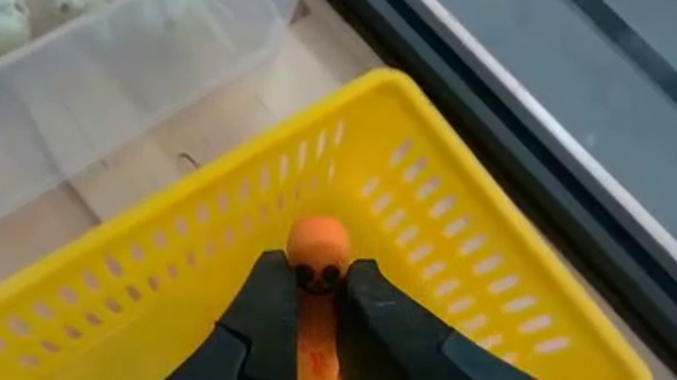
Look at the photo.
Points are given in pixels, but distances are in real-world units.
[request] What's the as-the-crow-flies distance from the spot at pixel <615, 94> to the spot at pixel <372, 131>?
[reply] Roughly 138 centimetres
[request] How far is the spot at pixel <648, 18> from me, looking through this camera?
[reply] Roughly 151 centimetres
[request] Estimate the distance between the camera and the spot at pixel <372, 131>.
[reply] Roughly 18 centimetres
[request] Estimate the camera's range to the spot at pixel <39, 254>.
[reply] Roughly 18 centimetres
